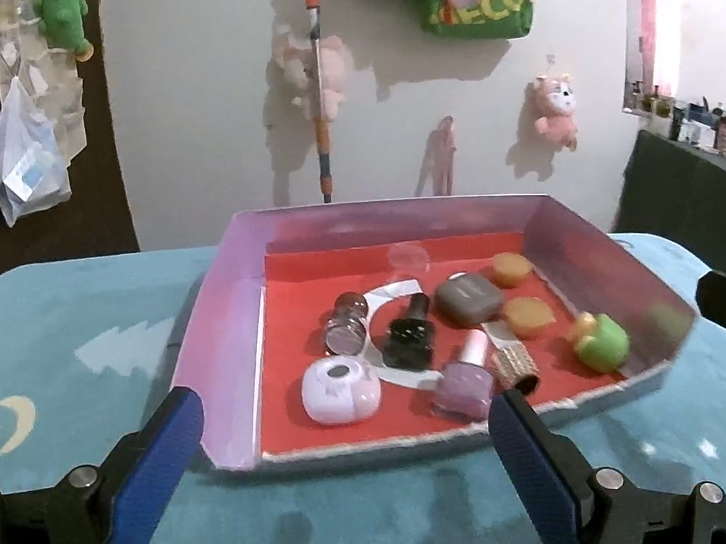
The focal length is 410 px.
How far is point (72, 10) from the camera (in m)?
0.63
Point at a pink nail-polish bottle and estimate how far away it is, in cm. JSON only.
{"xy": [464, 389], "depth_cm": 22.5}
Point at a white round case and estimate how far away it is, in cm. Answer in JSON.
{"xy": [340, 399], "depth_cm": 21.6}
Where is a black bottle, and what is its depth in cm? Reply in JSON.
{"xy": [409, 334], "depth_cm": 27.2}
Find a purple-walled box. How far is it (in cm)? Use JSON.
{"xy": [229, 337], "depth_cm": 26.2}
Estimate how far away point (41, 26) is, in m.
0.61
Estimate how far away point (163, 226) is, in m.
1.31
